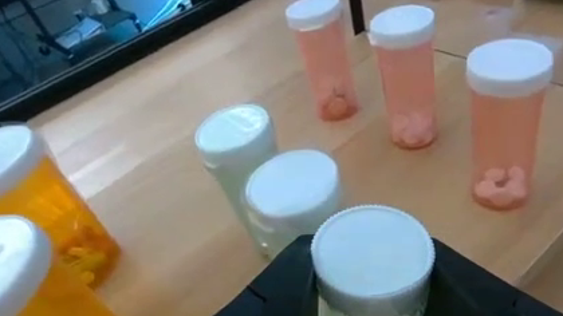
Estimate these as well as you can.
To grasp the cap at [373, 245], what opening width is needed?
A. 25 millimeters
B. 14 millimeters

A

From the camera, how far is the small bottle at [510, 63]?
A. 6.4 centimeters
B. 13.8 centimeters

B

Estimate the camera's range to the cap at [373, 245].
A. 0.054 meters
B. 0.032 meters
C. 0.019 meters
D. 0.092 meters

D

